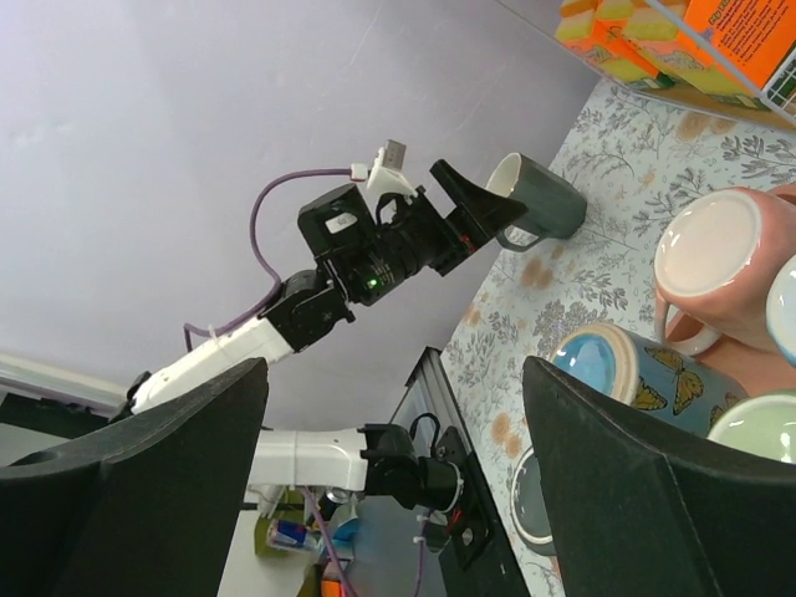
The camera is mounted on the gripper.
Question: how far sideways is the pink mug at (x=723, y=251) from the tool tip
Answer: 192 millimeters to the right

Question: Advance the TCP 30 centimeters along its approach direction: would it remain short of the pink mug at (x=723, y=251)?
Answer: nope

